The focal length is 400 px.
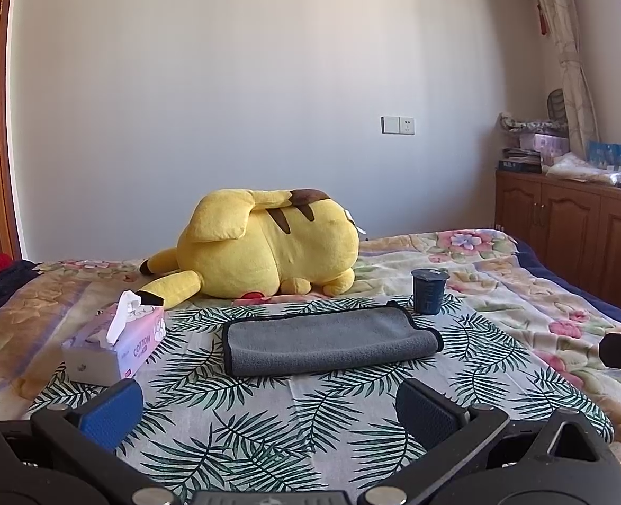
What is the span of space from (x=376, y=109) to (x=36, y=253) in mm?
1834

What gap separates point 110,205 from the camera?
168.2 centimetres

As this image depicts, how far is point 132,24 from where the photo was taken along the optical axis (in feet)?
4.868

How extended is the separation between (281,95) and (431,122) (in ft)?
2.441

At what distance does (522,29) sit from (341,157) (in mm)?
1405

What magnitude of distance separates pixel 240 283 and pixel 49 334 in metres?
0.376

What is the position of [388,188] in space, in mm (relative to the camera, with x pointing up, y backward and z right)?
(312, -1885, 381)

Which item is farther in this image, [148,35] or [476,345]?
[148,35]

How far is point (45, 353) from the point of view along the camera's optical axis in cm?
50.2

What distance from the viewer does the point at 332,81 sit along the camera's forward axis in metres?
1.722

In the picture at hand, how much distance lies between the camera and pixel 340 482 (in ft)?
0.948

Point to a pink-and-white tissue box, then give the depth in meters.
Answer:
(118, 346), 0.418 meters

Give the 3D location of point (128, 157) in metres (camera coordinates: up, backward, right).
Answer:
(0.456, -1.643, -0.821)

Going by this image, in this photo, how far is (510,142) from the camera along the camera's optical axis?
1871 millimetres

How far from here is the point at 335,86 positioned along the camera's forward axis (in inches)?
68.15

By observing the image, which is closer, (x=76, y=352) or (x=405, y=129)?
(x=76, y=352)

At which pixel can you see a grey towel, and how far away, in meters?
[328, 340], 0.541 meters

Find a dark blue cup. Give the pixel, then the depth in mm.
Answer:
(428,291), 648 mm

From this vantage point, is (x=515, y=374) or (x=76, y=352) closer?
(x=76, y=352)

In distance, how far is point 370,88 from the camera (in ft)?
5.769

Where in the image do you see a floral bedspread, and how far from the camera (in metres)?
(556, 305), 0.735 metres

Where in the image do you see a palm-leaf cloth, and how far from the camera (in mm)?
(268, 433), 358 mm

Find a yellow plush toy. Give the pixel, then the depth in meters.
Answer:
(263, 256), 0.782 meters
